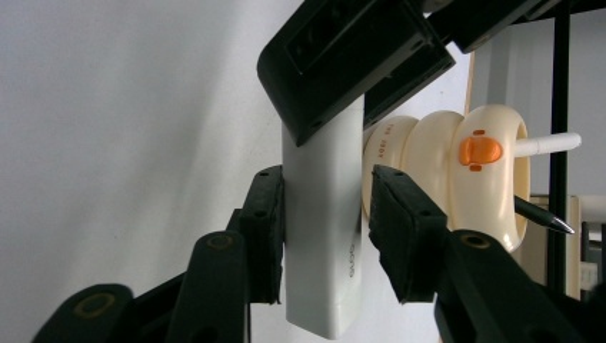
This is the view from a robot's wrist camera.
1. Depth of the point at x=25, y=293 from the viewer?
0.095 metres.
2. Say the depth of the glossy cream holder at pixel x=458, y=177.
0.185 metres.
3. Which is the far one, the point at x=466, y=226 or the point at x=106, y=317?
The point at x=466, y=226.
4. Quick one: the point at x=79, y=72 nearer the lens than the point at x=210, y=129?
Yes.
5. Find the real distance, not the image one, between the glossy cream holder at pixel x=458, y=177 and the point at x=106, y=317.
0.185 metres.
